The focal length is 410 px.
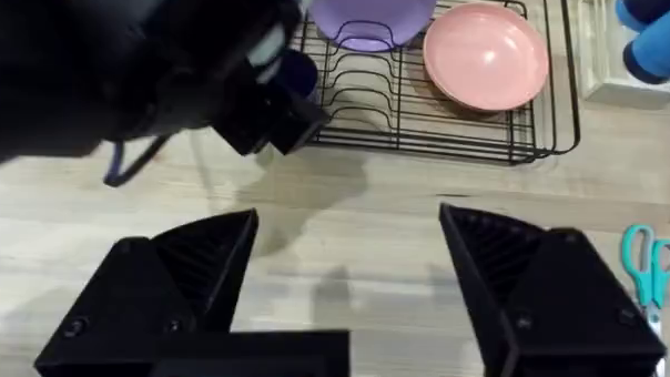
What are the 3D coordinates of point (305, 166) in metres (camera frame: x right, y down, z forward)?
(-0.040, -0.030, 0.552)

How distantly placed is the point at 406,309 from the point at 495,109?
0.940ft

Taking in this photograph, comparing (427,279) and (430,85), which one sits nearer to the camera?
(427,279)

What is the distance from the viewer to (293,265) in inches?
20.31

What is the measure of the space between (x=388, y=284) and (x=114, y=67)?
0.407 metres

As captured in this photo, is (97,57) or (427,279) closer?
(97,57)

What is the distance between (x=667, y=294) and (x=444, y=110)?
376 mm

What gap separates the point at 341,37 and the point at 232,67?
0.399 meters

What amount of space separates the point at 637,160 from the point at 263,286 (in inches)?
21.54

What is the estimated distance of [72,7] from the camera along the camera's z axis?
0.185m

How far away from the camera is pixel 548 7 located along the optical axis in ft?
2.080

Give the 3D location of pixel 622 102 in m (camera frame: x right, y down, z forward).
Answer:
(0.423, -0.127, 0.585)

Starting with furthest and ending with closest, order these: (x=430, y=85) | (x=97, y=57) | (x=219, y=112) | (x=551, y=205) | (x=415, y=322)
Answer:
(x=430, y=85) → (x=551, y=205) → (x=415, y=322) → (x=219, y=112) → (x=97, y=57)

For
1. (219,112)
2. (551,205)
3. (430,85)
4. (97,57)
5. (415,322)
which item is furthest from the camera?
(430,85)

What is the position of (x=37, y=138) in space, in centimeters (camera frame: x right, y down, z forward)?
(-13.1, -2.2, 18.0)

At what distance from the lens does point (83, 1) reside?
0.184m

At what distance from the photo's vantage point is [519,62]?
0.574 m

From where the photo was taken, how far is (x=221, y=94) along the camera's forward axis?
25.6 cm

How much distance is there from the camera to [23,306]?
0.495 m

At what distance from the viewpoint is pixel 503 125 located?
22.61 inches

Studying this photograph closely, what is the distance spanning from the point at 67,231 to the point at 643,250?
0.750m

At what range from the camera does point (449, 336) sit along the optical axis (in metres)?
0.498

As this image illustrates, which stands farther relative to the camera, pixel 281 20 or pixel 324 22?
pixel 324 22
